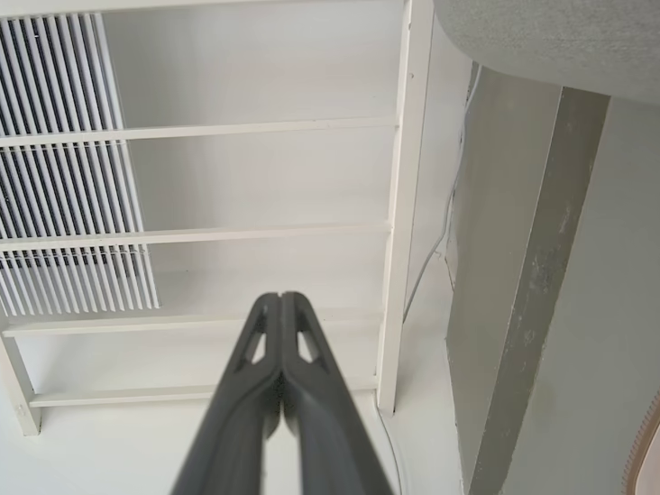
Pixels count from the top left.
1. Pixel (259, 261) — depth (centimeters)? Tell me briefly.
Around 111.8 cm.
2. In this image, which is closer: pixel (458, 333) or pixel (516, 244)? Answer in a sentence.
Pixel (516, 244) is nearer the lens.
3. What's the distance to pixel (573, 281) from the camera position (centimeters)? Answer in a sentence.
I'd estimate 76.4 cm.
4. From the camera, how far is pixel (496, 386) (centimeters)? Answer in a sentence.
Its depth is about 87.9 cm.
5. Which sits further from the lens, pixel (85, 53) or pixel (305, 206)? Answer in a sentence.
My answer is pixel (305, 206).
